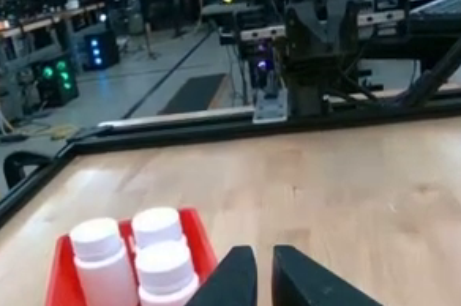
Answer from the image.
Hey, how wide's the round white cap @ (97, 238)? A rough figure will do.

0.03 meters

